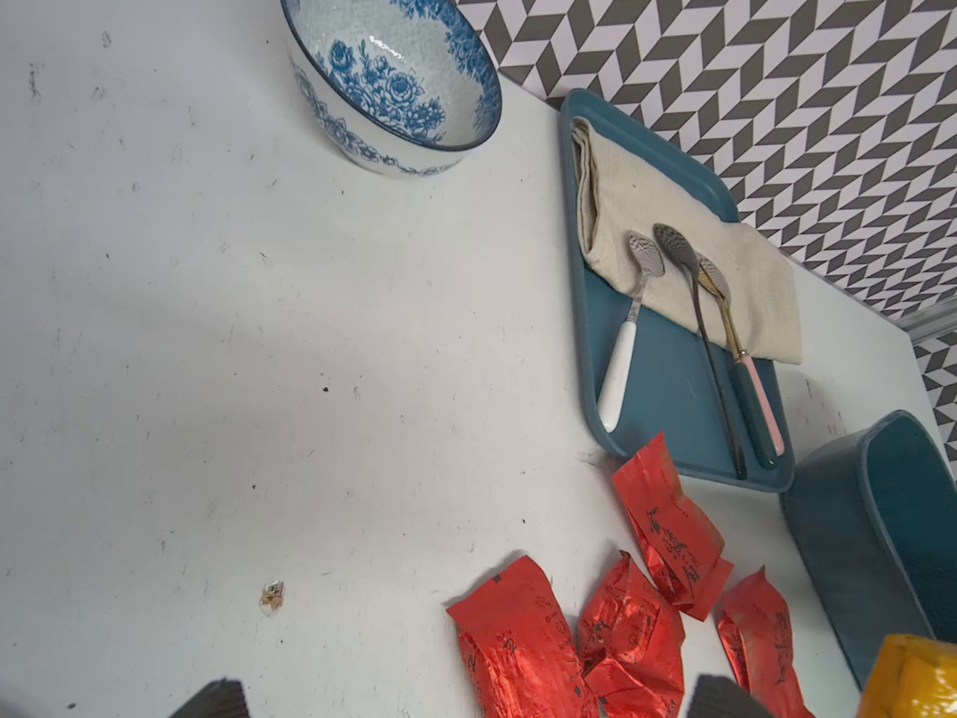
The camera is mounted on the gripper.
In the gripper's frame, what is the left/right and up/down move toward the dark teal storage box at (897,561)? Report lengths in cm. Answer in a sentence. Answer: The gripper should go 33.2 cm to the right and 15.1 cm down.
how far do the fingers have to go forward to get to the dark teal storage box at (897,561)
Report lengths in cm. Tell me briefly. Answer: Still 18.7 cm.
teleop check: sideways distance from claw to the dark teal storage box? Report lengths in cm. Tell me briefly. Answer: Estimate: 33.2 cm to the right.
